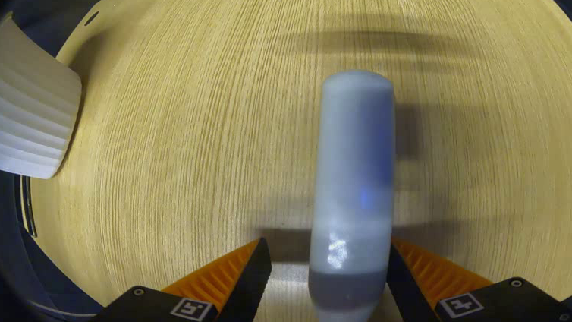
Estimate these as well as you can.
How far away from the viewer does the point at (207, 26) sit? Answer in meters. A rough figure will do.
0.22 m
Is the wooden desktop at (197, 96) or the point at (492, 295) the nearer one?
the point at (492, 295)
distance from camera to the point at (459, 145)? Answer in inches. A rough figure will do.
5 in
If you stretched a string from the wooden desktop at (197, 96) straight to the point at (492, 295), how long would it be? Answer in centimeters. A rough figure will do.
25 cm
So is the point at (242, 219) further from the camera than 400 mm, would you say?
no
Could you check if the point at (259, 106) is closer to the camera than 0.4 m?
yes
